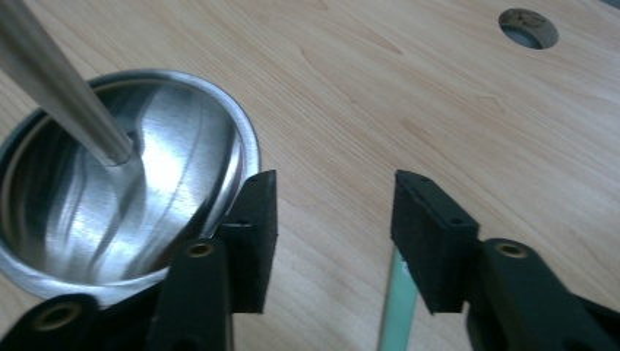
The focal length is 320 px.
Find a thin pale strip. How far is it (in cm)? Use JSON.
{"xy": [395, 303], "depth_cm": 16.1}
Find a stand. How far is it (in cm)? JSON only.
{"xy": [53, 73], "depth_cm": 11.2}
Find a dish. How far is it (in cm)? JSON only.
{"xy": [167, 182], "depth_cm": 17.9}
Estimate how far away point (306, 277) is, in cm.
16.4
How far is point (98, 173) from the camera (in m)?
0.180
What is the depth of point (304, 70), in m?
0.225
